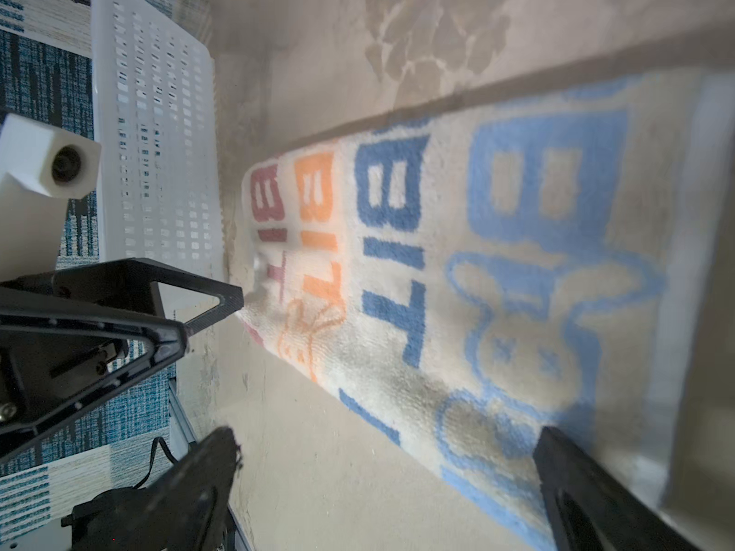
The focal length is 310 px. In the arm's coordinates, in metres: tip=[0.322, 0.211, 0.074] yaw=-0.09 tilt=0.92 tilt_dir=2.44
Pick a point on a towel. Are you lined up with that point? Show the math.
Towel: pixel (466, 345)
Where the gripper would land if it went straight down: (472, 401)
Gap right in the image ~ -0.002 m
Gap up in the image ~ 0.022 m
Image right, in the arm's axes = (cos(yaw), sin(yaw)) = (cos(-0.09), sin(-0.09)) = (0.996, -0.090)
Image up, in the arm's axes = (-sin(yaw), cos(yaw)) = (0.090, 0.996)
Move = gap right * image right + gap up * image up = -0.002 * (0.996, -0.090) + 0.022 * (0.090, 0.996) = (0.000, 0.022) m
Goal = tip + move = (0.322, 0.211) + (0.000, 0.022) = (0.322, 0.233) m
Length of the move = sqrt(0.000**2 + 0.022**2) = 0.022 m
Lined up (within 0.02 m)? 0.022 >= 0.02, so no
